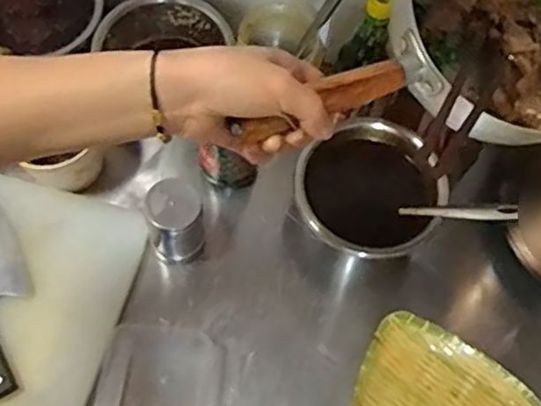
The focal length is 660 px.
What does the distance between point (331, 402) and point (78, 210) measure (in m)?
0.36

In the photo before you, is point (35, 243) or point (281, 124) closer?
point (281, 124)

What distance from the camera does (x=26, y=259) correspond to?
2.376ft

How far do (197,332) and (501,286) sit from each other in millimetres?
421

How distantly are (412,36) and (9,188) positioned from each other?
1.627ft

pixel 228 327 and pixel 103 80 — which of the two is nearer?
pixel 103 80

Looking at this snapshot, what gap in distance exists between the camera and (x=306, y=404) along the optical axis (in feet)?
2.31

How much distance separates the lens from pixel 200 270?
764 millimetres

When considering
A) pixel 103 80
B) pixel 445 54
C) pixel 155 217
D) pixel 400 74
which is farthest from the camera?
pixel 155 217

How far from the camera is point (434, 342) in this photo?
732 millimetres

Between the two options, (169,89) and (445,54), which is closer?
(169,89)

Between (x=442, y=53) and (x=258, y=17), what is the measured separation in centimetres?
28.2

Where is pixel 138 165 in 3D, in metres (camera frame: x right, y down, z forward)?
(-0.172, -0.049, 0.845)

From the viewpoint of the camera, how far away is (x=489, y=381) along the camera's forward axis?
2.419 feet

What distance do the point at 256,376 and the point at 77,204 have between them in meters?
0.29

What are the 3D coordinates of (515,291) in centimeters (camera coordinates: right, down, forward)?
(32.4, 11.7, 88.0)

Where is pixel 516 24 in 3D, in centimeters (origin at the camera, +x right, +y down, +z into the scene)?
(20.0, -14.5, 53.8)

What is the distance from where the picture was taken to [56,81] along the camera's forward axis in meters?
0.37

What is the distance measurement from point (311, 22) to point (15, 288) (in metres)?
0.45

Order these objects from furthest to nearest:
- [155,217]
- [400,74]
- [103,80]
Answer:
[155,217]
[400,74]
[103,80]

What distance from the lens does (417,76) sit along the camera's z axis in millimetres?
490

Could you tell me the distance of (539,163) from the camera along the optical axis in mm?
803

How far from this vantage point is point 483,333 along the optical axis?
89.9 cm
